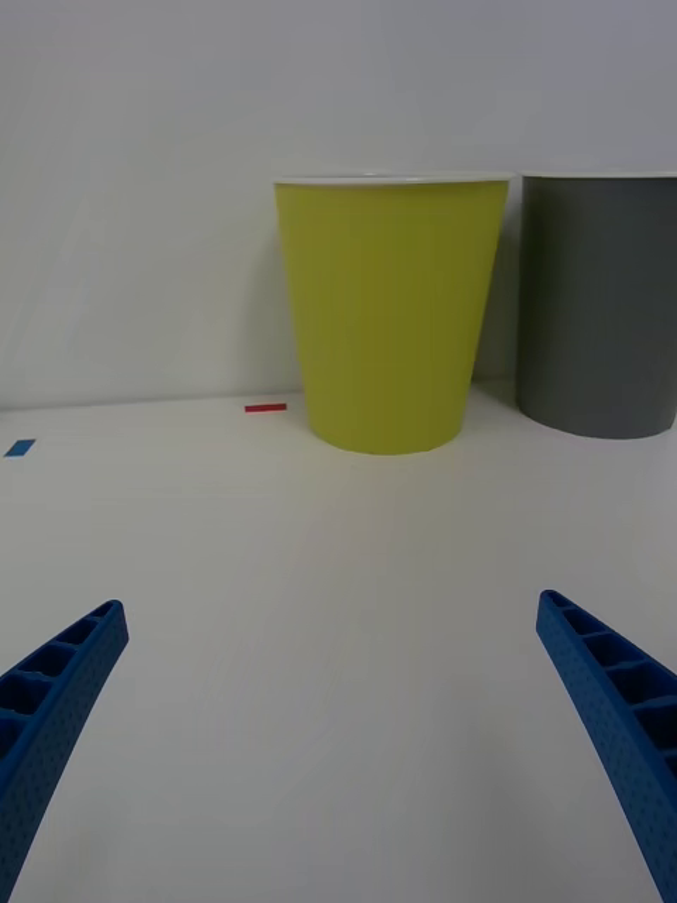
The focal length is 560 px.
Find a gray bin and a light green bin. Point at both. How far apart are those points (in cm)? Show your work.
Gray bin: at (601, 311), depth ≈ 47.5 cm
Light green bin: at (388, 318), depth ≈ 43.9 cm
Difference across the image ≈ 18.8 cm
Depth difference = 47.5 - 43.9 = 3.6 cm
Total distance = √(difference across the image² + depth difference²) = √(18.8² + 3.6²) = 19.1 cm
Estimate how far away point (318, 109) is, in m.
0.525
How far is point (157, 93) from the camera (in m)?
0.503
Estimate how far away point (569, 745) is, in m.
0.252
